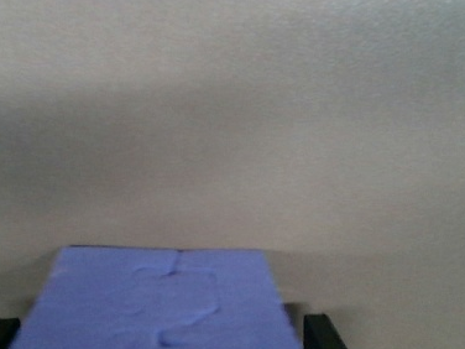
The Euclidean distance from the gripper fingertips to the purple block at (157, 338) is 57 millimeters.
